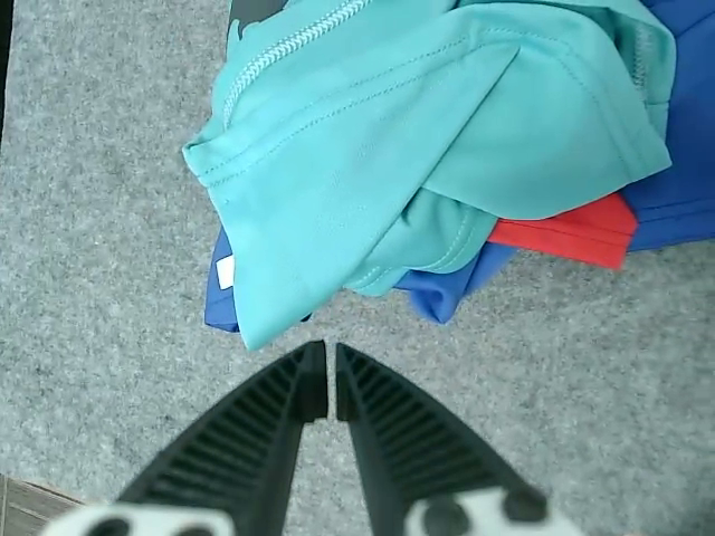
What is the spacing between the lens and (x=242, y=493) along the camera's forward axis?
8.2 cm

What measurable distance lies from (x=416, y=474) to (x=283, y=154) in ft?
0.482

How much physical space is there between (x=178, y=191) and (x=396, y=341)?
0.164 meters

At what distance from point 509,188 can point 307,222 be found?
84 mm

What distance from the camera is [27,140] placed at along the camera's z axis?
1.137ft

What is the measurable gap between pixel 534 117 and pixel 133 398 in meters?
0.293

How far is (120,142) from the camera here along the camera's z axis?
326 mm

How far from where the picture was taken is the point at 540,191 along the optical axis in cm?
21.1

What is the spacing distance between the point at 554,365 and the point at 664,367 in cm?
4.9

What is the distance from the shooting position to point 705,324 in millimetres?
239

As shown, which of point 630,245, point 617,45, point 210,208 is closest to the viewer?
point 617,45

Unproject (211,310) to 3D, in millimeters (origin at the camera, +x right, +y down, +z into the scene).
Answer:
(-77, 22, 271)

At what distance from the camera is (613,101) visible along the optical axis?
197 mm

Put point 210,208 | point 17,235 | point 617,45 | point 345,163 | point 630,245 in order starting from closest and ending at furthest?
1. point 345,163
2. point 617,45
3. point 630,245
4. point 210,208
5. point 17,235

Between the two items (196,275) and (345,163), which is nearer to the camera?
(345,163)

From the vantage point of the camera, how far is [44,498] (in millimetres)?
1226

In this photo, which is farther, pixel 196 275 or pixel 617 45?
pixel 196 275

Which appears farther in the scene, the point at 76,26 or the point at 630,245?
the point at 76,26

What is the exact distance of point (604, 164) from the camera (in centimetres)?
21.2

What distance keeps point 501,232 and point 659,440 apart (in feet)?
0.429

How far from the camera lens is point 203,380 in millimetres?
318

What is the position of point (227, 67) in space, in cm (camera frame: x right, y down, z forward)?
(-5.3, -8.3, 20.9)

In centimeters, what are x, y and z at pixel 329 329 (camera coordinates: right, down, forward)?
(-1.5, 3.5, 29.2)
